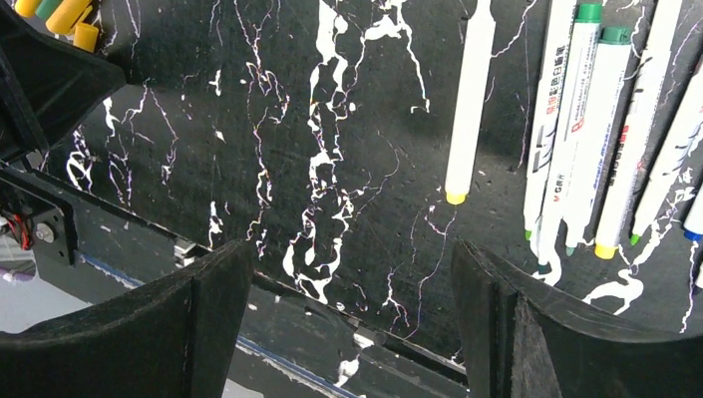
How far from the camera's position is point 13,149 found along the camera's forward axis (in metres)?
0.22

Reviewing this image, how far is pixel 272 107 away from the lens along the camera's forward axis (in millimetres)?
263

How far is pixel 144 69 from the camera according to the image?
0.29 metres

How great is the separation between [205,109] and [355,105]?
0.346ft

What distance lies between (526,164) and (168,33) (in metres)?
0.23

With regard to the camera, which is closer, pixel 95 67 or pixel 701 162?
pixel 701 162

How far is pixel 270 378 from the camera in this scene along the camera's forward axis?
37.0cm

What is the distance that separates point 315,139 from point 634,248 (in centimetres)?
18.2

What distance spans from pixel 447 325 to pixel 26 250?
16.77 inches

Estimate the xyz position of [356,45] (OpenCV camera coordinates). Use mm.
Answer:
(3, -81, 227)

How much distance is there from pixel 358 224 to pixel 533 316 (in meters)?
0.20

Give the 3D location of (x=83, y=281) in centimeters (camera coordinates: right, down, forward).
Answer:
(-25.7, 7.9, 42.6)

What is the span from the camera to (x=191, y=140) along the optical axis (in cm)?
29.9

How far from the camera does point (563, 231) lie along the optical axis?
22.1cm

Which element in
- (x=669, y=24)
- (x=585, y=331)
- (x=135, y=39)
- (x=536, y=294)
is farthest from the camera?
(x=135, y=39)

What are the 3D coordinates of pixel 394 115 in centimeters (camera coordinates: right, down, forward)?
(2.4, -4.5, 23.4)

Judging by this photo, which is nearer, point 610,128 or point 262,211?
point 610,128

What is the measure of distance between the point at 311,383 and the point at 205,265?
0.883ft

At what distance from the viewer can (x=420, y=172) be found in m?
0.24

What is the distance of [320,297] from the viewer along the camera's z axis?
1.020 feet

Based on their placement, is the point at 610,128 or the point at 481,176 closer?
the point at 610,128

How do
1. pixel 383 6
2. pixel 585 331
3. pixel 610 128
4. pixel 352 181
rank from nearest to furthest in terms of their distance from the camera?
1. pixel 585 331
2. pixel 610 128
3. pixel 383 6
4. pixel 352 181

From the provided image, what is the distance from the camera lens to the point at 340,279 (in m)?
0.30
